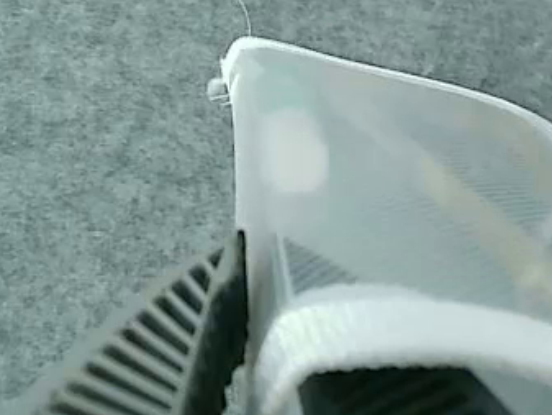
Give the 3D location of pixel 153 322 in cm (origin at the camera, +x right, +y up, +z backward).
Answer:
(-1.7, -1.6, -10.6)

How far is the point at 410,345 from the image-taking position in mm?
93

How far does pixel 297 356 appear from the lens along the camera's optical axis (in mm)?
96

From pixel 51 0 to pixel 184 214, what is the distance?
11.3 centimetres

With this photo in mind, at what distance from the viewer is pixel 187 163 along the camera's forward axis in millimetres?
315

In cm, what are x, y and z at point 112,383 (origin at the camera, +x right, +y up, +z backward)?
(-2.1, -2.2, -9.7)

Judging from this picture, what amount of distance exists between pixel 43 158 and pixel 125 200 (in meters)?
0.04

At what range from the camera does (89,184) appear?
319 mm

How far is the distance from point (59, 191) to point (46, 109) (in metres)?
0.04

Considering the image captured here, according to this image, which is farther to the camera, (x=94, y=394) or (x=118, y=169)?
(x=118, y=169)

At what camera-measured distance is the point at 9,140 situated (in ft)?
1.06

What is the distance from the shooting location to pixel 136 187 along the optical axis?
31.6 cm

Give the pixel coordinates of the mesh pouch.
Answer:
(461,202)

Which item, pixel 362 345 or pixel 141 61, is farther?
pixel 141 61

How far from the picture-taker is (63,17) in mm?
329

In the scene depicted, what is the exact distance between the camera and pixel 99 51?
1.071 ft
